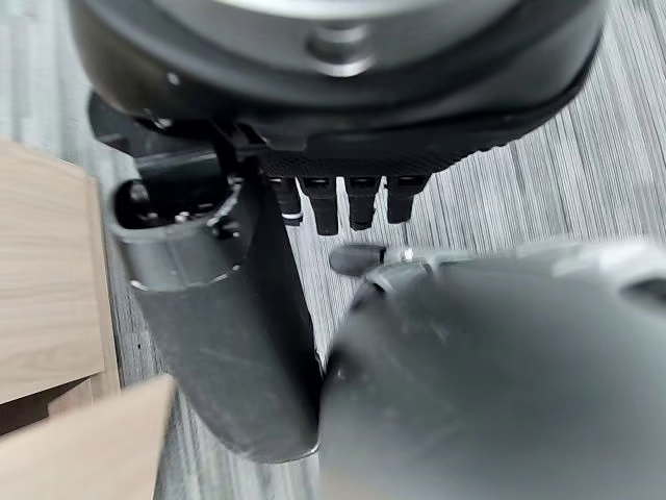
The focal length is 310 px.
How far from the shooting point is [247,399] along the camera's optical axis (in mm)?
67

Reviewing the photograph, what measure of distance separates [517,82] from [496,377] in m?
0.052

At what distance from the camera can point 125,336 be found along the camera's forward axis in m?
0.639

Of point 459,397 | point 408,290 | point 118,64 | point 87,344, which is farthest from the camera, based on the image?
point 87,344

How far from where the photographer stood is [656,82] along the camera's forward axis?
1.682ft

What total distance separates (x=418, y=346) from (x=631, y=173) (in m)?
0.665

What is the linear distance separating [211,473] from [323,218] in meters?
0.664

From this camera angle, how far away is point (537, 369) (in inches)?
2.47

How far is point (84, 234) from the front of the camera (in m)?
0.596

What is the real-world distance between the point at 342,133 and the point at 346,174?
1.8 centimetres

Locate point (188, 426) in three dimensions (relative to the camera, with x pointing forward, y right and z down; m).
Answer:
(0.612, -0.276, 0.323)

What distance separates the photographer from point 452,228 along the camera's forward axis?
1.831 feet

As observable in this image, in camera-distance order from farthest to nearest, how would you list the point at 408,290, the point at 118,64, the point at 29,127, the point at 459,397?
the point at 29,127 → the point at 408,290 → the point at 459,397 → the point at 118,64

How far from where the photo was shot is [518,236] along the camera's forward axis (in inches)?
21.20

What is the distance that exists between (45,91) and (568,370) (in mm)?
1028

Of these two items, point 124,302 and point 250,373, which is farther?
point 124,302

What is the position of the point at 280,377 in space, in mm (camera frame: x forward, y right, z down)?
(67, -11, 25)

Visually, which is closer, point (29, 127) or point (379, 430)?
point (379, 430)

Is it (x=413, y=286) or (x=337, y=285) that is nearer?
(x=413, y=286)

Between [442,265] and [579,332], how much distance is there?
0.151 feet

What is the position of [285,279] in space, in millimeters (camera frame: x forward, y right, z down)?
(67, -10, 4)

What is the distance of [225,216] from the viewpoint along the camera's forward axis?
4.5 cm

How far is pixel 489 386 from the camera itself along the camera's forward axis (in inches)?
2.41
